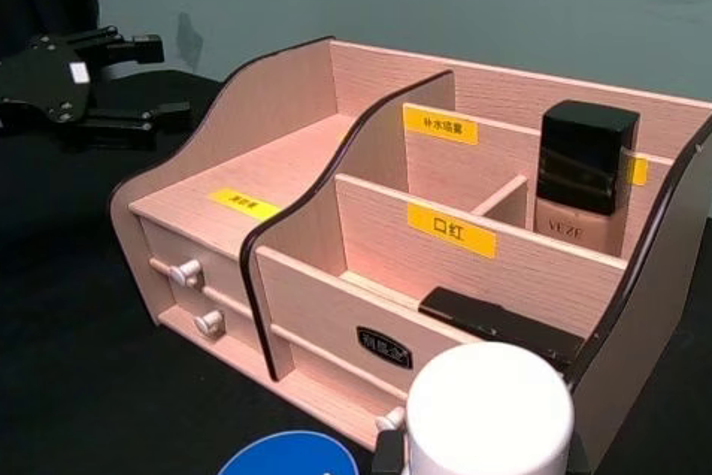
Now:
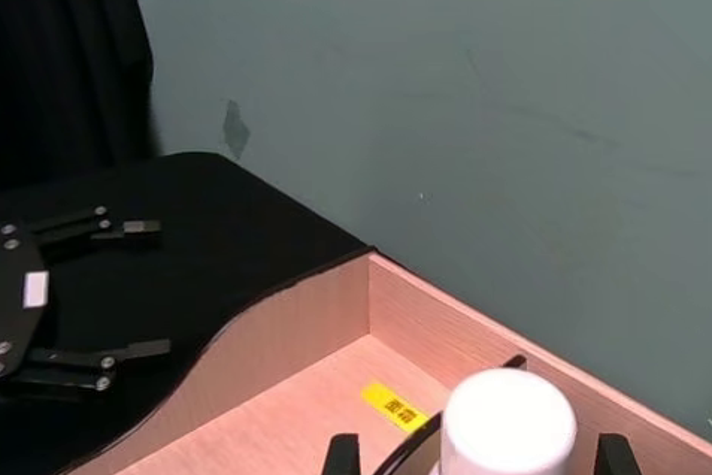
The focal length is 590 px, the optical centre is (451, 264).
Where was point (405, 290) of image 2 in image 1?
[360, 58]
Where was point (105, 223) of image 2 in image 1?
[117, 36]
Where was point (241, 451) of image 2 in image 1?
[256, 169]
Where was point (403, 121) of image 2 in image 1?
out of view
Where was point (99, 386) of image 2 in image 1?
[144, 127]
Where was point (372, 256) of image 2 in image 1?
[331, 41]
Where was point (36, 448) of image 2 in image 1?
[84, 248]
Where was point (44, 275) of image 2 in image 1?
[82, 65]
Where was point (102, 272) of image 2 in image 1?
[97, 152]
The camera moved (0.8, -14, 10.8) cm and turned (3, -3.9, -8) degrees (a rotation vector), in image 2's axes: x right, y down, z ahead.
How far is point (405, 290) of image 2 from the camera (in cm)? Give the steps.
Match in image 1: (360, 58)
Lens distortion: small
With the camera's turn undone = (360, 58) rotated by (-3, 3.9, 8) degrees = (428, 86)
Parallax in y = 86 - 290 = -204 px
Pixels from centre = 86 - 264 = -178 px
Depth = (focal length × move down - pixels from centre × move ahead) / parallax = (590 × (-14) - (-178) × 10.8) / (-204) = (-8260 - (-1922.4)) / (-204) = -6337.6 / (-204) = 31.1 cm
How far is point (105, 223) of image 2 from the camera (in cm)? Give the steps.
Match in image 1: (117, 36)
Lens distortion: small
With the camera's turn undone = (117, 36) rotated by (-3, 3.9, 8) degrees = (205, 39)
Parallax in y = 39 - 223 = -184 px
Pixels from centre = 39 - 264 = -225 px
Depth = (focal length × move down - pixels from centre × move ahead) / parallax = (590 × (-14) - (-225) × 10.8) / (-184) = (-8260 - (-2430)) / (-184) = -5830 / (-184) = 31.7 cm
